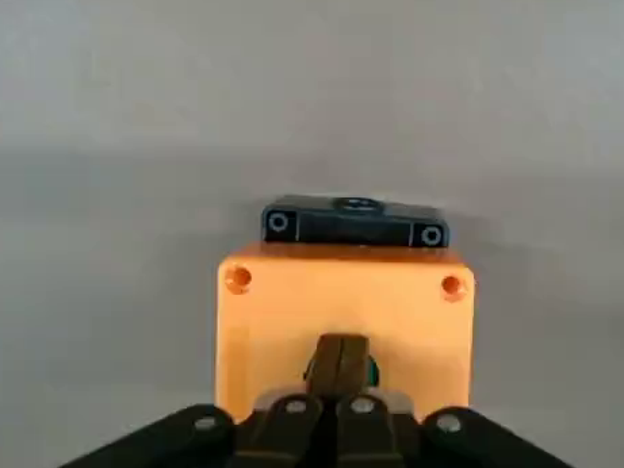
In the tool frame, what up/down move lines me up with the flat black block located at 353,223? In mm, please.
up: 35
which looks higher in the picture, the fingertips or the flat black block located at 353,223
the flat black block located at 353,223
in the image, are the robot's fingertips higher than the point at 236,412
yes
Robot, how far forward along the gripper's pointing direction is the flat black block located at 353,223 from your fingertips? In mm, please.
42
